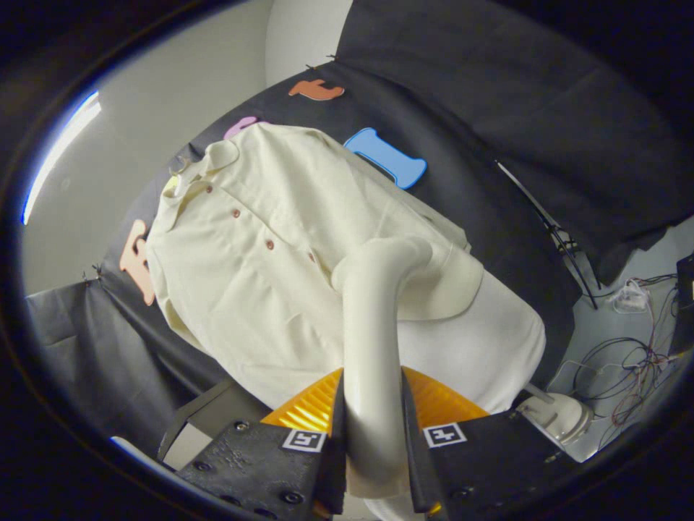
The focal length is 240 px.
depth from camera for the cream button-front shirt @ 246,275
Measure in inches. 12.7 inches.
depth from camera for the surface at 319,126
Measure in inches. 29.9 inches.
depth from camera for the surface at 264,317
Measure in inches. 12.0 inches.
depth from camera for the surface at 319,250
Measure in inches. 12.3 inches.
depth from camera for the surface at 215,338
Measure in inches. 11.9 inches.
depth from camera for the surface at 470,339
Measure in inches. 10.0 inches.
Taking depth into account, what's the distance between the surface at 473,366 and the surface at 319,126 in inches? 37.0 inches.
